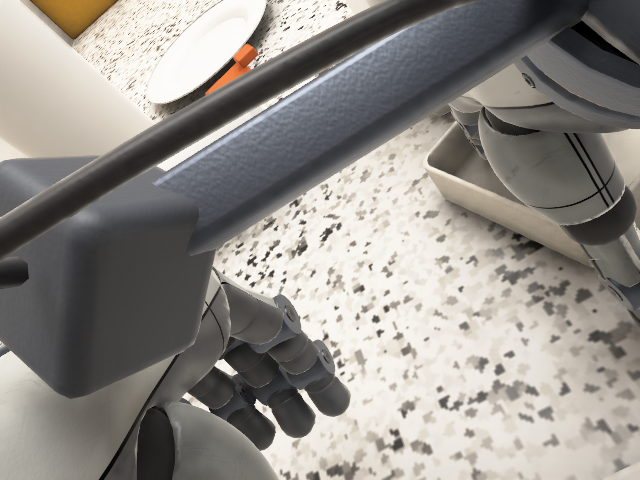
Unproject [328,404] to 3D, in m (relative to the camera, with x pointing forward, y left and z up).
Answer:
(0.192, -0.003, -0.061)

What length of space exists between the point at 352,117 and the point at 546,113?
6.5 centimetres

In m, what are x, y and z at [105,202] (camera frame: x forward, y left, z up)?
(0.060, 0.025, 0.004)

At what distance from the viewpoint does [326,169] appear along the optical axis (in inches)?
2.72

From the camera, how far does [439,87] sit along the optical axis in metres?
0.068

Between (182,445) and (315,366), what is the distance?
100mm

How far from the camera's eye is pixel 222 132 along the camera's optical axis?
0.347m

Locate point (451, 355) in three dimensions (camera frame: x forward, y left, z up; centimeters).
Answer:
(23.5, -6.0, -5.2)

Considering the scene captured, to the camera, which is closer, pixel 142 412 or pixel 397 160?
pixel 142 412

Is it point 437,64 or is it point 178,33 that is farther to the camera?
point 178,33

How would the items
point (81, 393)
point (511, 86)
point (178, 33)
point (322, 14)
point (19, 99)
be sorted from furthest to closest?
point (178, 33)
point (322, 14)
point (19, 99)
point (511, 86)
point (81, 393)

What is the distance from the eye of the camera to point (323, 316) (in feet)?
0.953

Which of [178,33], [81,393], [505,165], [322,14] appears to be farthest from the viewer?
[178,33]

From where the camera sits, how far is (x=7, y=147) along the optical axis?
72.8 cm

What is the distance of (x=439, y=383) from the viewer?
0.758 ft

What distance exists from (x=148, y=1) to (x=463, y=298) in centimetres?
89.6

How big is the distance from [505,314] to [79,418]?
7.65 inches

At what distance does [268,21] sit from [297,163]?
0.551 metres

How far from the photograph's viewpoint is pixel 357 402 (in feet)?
0.816

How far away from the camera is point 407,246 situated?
11.19 inches

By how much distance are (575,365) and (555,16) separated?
17.2 centimetres

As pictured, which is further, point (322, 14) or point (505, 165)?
point (322, 14)

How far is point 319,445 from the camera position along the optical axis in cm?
24.8
